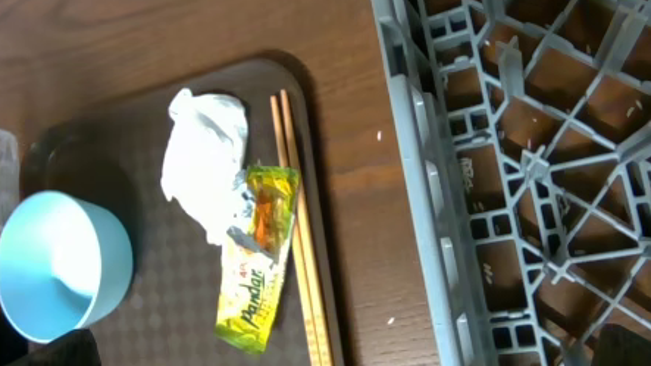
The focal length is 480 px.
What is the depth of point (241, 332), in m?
0.354
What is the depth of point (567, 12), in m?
0.284
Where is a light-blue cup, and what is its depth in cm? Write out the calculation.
Pixel: (65, 247)
Edge pixels: (35, 341), (86, 202)
Size in pixels = sqrt((86 - 35)^2 + (341 - 202)^2) = 148 px
Physical size: about 12.1 cm
Depth = focal length * physical size / size in pixels = 480 * 12.1 / 148 = 39.2 cm
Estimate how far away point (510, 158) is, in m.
0.294
